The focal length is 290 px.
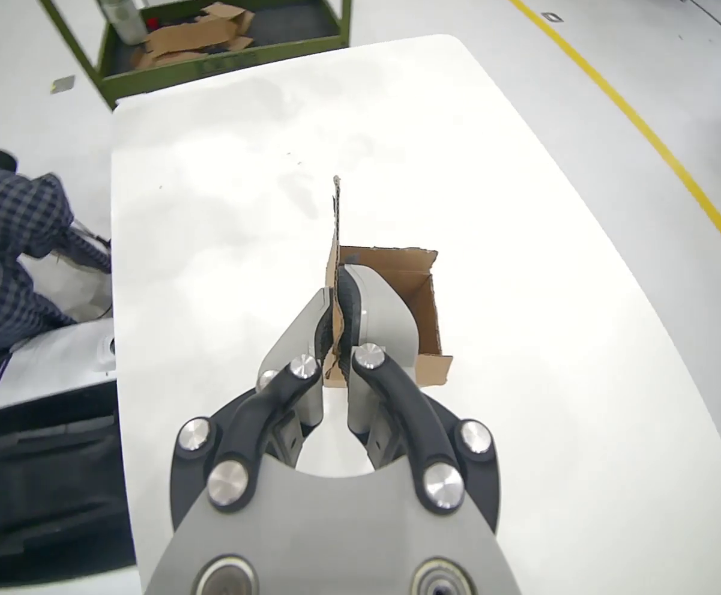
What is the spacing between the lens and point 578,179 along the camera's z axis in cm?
117.4

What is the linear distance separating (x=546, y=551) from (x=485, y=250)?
30.5 cm

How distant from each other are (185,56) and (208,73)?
9.5 centimetres

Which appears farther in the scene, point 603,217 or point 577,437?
point 603,217

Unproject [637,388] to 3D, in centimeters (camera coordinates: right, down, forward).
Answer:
(30.0, 10.0, 30.3)

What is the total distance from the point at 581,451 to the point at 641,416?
84 mm

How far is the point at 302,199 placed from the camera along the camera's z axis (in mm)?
357

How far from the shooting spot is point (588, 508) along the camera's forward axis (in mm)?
266

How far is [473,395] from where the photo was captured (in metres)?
0.296

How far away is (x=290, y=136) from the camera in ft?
1.268

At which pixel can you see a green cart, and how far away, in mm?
(226, 62), 644 mm

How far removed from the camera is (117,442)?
1.775ft

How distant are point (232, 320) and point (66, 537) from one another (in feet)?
1.855

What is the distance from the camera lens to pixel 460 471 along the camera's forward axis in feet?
0.223

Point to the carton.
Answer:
(394, 260)

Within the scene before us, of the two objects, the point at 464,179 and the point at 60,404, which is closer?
the point at 464,179

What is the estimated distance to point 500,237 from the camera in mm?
353

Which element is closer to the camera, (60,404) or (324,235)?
(324,235)

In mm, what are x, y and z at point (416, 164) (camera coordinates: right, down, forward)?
(75, -180, 381)

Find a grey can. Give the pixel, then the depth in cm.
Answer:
(116, 11), 58.3 cm
